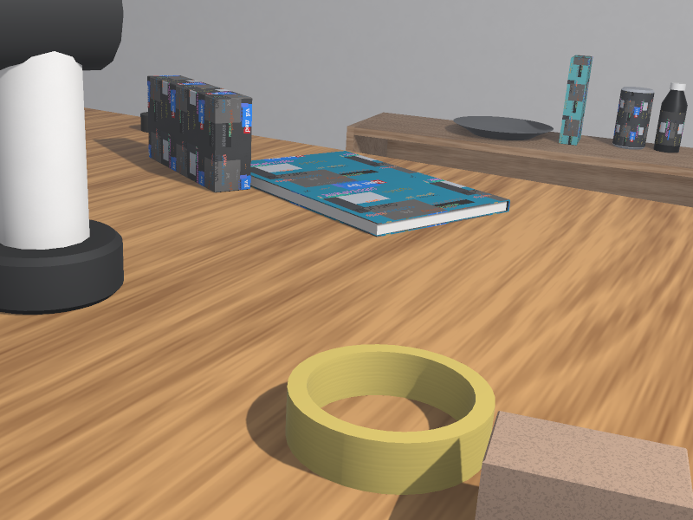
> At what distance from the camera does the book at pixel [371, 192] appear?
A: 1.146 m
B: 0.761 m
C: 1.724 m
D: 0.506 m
B
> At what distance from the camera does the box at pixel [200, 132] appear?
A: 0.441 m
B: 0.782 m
B
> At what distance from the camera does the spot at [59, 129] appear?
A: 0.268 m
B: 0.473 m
B
